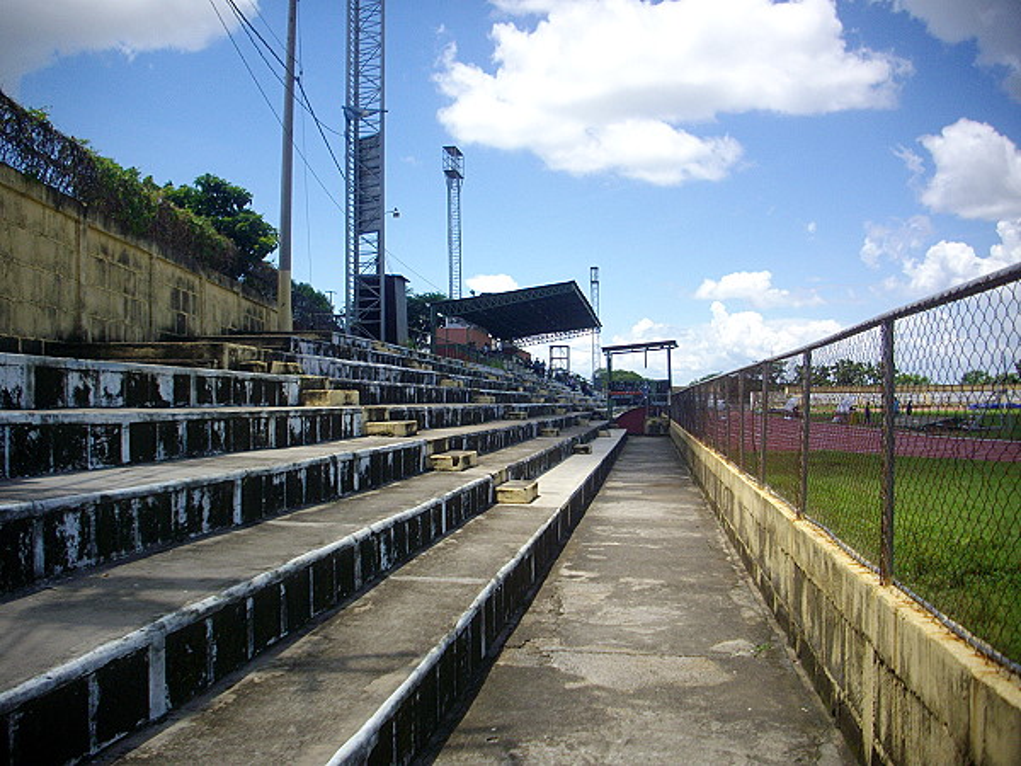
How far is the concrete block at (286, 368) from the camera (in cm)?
745.3
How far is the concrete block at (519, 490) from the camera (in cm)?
678.9
